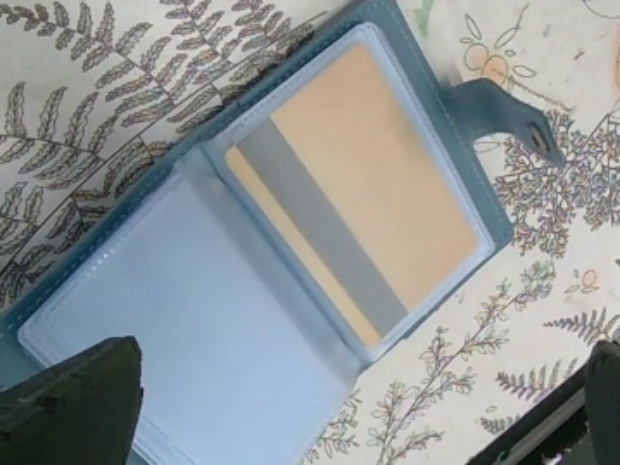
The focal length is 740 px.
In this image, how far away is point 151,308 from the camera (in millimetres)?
201

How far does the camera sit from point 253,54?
0.22 meters

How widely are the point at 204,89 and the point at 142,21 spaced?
24 mm

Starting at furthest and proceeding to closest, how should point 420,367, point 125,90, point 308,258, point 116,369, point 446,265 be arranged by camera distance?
point 420,367 → point 446,265 → point 308,258 → point 125,90 → point 116,369

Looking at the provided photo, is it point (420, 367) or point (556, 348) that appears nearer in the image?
point (420, 367)

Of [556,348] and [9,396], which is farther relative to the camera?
[556,348]

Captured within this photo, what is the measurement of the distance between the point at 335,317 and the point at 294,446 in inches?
1.68

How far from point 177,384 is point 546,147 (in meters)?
0.13

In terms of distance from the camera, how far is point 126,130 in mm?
207

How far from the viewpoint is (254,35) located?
215 millimetres

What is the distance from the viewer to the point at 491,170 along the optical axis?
0.864 feet

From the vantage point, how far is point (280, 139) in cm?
21.5

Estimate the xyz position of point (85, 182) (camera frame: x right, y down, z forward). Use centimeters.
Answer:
(-6.0, -1.3, 20.6)

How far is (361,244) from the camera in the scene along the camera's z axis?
23.6 centimetres

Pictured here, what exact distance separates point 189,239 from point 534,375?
0.17 m

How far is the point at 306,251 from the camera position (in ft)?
0.75

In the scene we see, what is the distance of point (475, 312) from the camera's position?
27.8 centimetres

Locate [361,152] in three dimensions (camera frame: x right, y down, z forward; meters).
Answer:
(0.016, -0.024, 0.228)

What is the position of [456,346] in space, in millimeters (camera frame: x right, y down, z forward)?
(56, 44, 279)

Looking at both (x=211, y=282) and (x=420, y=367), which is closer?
(x=211, y=282)

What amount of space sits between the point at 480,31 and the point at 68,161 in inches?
5.40

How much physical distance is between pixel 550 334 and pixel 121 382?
0.686 feet

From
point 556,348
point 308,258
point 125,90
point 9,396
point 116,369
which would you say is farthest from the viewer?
point 556,348
